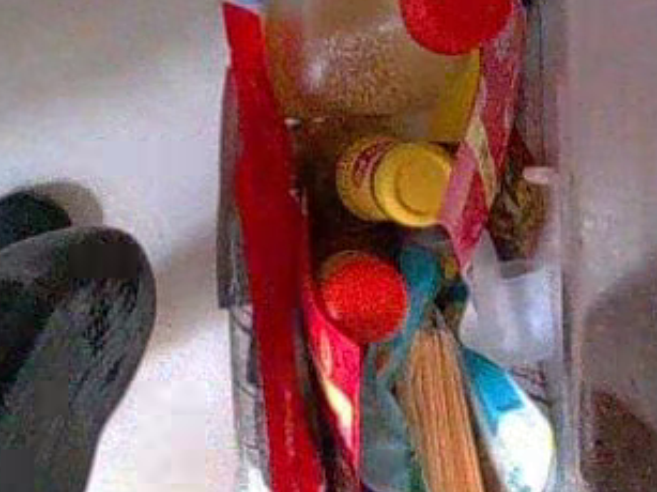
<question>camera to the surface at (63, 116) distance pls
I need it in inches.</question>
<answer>23.1 in</answer>
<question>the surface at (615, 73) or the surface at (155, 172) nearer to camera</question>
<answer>the surface at (615, 73)</answer>
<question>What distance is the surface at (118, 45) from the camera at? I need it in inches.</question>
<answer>23.2 in</answer>
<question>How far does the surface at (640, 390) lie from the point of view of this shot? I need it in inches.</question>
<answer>4.5 in</answer>
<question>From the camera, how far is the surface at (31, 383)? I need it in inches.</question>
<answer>2.7 in</answer>
